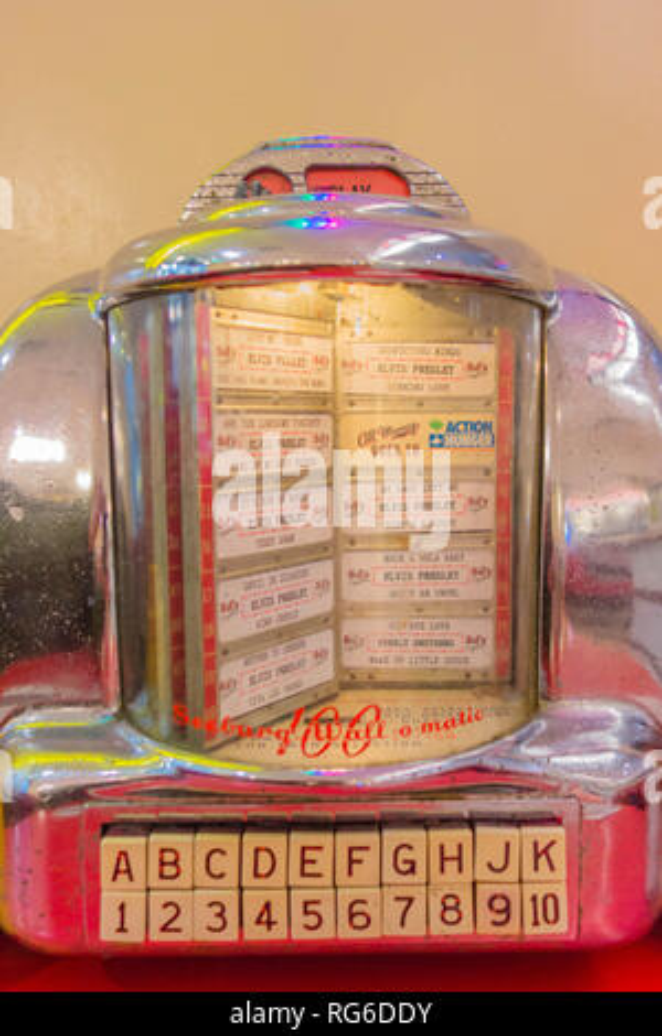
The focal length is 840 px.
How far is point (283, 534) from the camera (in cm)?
37.1
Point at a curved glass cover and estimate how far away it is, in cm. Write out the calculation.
Position in the image: (329, 519)
Edges: (321, 281), (334, 765)
Apparent span = √((334 - 321)² + (765 - 281)²) = 484 px
Real span ≈ 21.5 cm
Depth = focal length · real span / apparent span = 840 · 21.5 / 484 = 37.3 cm
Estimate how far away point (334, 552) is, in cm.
38.5
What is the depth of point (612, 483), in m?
0.368
